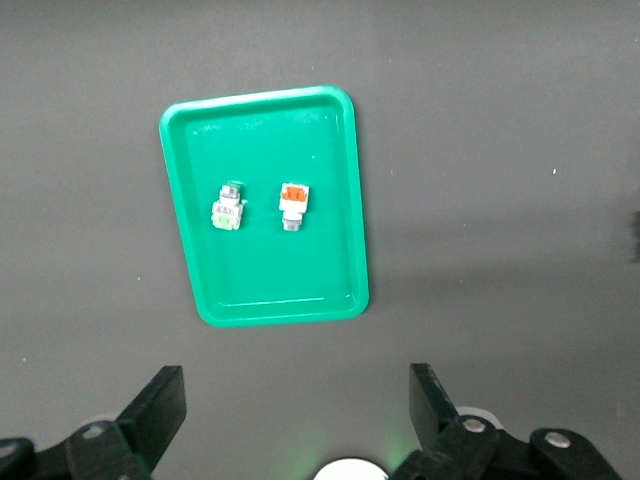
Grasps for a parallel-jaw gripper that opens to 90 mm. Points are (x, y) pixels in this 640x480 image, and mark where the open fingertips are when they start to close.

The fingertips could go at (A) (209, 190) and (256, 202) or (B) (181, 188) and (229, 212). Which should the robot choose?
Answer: A

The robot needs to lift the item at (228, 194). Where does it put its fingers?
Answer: [[211, 200], [250, 208]]

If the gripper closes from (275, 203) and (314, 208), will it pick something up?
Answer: Yes

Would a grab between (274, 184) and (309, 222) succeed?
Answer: Yes

